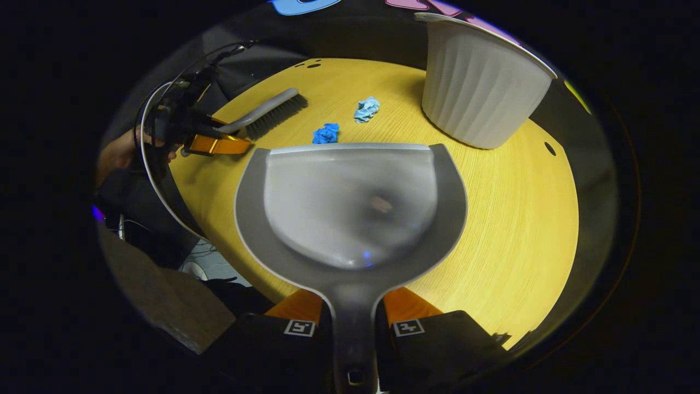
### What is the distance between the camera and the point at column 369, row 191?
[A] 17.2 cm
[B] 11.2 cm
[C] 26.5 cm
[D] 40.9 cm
A

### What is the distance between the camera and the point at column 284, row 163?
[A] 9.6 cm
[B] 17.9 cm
B

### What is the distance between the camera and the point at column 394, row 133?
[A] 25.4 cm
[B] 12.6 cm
A

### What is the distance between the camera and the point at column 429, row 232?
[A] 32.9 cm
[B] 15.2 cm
B

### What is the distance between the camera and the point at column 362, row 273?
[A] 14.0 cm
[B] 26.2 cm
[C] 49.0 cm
A

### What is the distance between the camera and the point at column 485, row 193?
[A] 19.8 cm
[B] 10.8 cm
A

